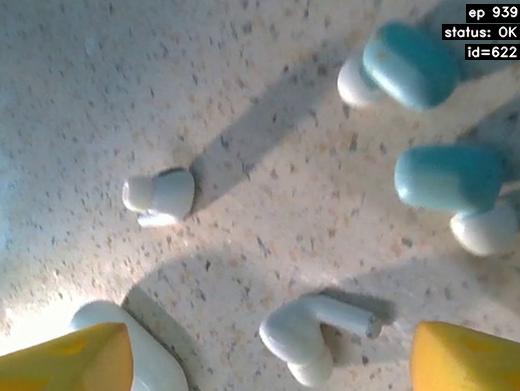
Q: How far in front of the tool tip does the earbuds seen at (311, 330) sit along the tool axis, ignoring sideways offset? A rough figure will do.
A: 0.03 metres
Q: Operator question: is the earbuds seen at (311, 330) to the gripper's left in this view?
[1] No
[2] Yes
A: [1] No
